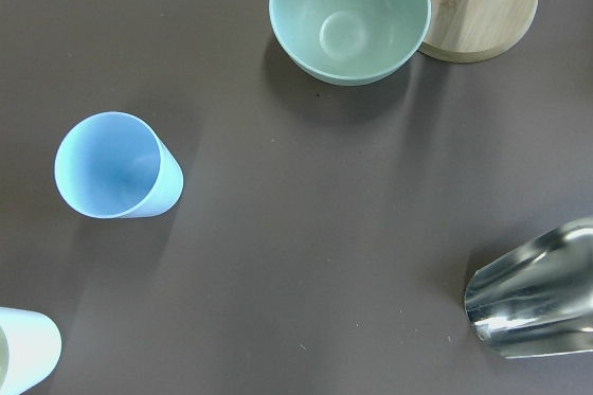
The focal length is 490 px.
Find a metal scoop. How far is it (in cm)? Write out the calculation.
Position in the image: (568, 287)
Edges: (564, 224), (579, 351)
Span in the image = sqrt((579 - 564)**2 + (351 - 224)**2) = 128 px
Actual span ~ 9.8 cm
Distance from the camera = focal length * actual span / span in the image = 490 * 9.8 / 128 = 37.5 cm
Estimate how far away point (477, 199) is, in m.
0.426
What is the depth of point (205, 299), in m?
0.405
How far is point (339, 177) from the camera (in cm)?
43.0
